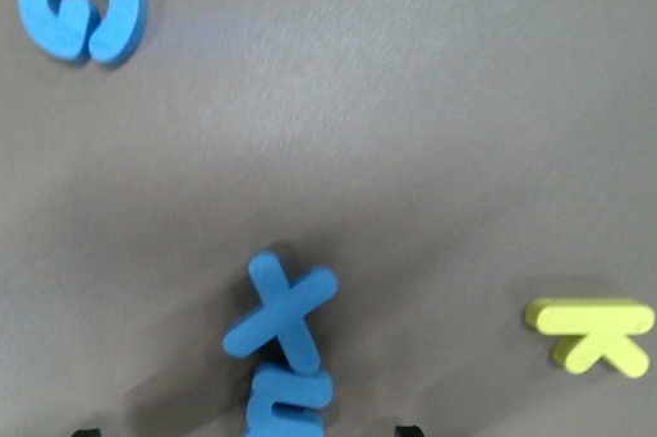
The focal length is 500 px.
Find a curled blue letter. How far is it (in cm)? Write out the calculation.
Pixel: (65, 26)
Edges: (19, 5), (146, 5)
Size in the image = 146 - 19 = 127 px
Physical size ≈ 3.3 cm
Depth = focal length * physical size / size in the image = 500 * 3.3 / 127 = 13.0 cm
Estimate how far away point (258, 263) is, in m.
0.139
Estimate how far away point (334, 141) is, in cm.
13.9
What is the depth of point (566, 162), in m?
0.140
